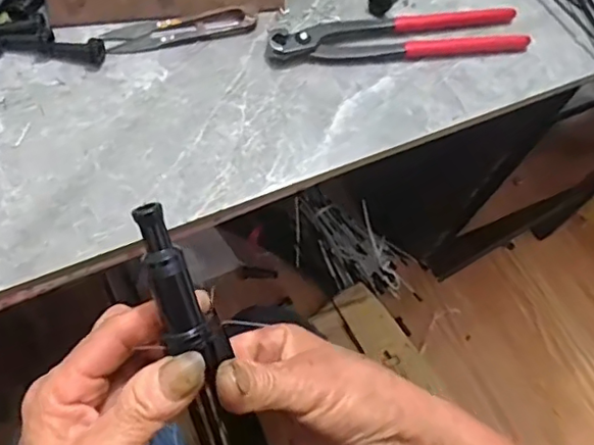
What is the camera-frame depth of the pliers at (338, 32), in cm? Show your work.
Opposite edges: (268, 58), (529, 39)
Actual size parallel to the image plane ~ 19.8 cm
Apparent size = sqrt((529 - 268)**2 + (58 - 39)**2) = 262 px
Focal length ~ 590 px
Distance = focal length * actual size / apparent size = 590 * 19.8 / 262 = 44.6 cm
